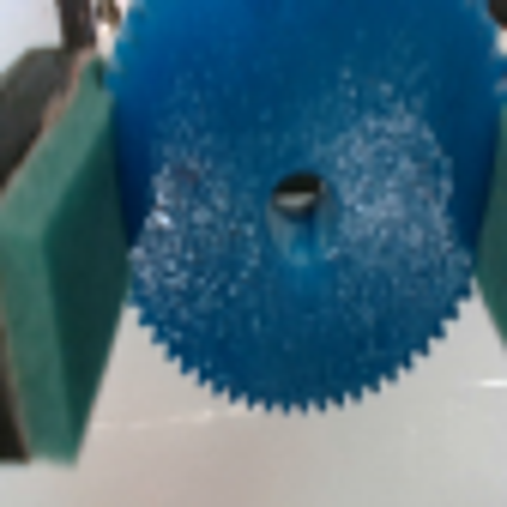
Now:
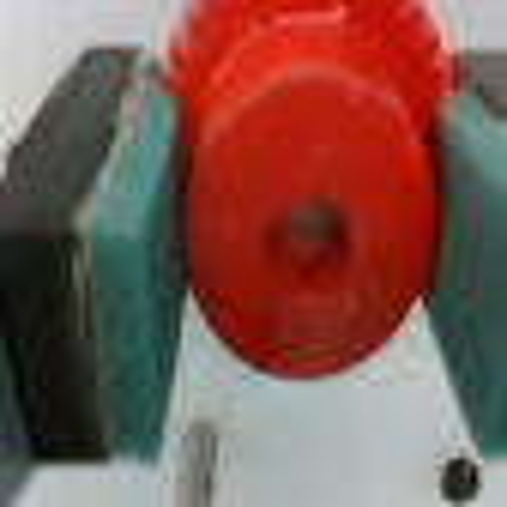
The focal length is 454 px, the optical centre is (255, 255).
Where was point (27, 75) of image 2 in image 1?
out of view
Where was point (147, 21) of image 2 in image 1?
out of view
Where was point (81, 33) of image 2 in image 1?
out of view
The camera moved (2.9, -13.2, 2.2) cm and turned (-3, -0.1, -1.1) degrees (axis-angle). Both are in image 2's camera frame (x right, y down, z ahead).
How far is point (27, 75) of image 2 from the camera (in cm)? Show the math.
Same point in image 1: out of view, so can't triangulate
Depth by eye ≈ 18.6 cm
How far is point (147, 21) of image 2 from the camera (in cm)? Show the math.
Same point in image 1: out of view, so can't triangulate
Depth by eye ≈ 18.1 cm
